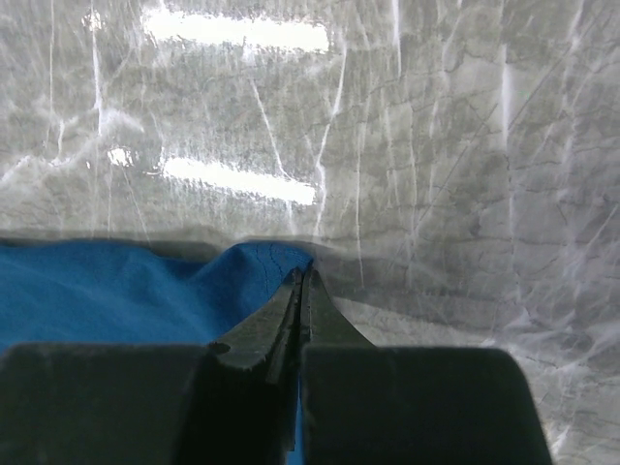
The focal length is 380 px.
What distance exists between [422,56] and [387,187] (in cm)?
4.0

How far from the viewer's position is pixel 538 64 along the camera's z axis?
0.319ft

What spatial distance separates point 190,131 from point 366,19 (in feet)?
0.24

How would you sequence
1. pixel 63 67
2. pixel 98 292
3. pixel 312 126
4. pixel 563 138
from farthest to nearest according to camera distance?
pixel 98 292 → pixel 63 67 → pixel 312 126 → pixel 563 138

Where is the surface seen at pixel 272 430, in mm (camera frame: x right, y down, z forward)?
(-8, 35, 66)

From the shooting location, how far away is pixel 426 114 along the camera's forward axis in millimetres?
111

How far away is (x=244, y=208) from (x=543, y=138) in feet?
0.34

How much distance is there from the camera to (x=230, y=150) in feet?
0.46

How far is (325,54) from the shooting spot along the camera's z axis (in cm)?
11.3

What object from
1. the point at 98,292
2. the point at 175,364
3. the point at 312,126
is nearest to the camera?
the point at 175,364

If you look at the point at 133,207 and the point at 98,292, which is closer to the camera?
the point at 133,207

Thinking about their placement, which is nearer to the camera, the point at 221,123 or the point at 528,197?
the point at 528,197

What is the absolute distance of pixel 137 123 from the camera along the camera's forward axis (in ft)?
0.48

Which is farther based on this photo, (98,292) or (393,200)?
(98,292)

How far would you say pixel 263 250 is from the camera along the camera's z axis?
152 mm

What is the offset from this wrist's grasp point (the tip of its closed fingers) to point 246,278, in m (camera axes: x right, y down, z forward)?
(-0.025, 0.002, 0.012)

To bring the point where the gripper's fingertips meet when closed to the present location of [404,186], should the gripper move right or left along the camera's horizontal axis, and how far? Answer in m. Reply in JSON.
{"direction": "right", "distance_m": 0.033}

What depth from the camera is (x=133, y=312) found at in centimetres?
18.9

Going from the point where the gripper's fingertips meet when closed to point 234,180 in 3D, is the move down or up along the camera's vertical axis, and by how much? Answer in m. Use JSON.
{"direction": "up", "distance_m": 0.037}

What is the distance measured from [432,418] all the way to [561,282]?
0.367ft

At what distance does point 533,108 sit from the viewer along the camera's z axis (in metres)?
0.10

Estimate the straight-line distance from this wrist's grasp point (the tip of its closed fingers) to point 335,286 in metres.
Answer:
0.01

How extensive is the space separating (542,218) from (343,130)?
66 mm

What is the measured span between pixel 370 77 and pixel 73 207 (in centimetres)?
15.4

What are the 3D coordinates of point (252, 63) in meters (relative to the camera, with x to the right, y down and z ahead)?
(-0.021, -0.054, 0.122)

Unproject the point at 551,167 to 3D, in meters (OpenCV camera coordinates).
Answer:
(0.066, -0.018, 0.106)

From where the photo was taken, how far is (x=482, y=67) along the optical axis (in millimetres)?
102
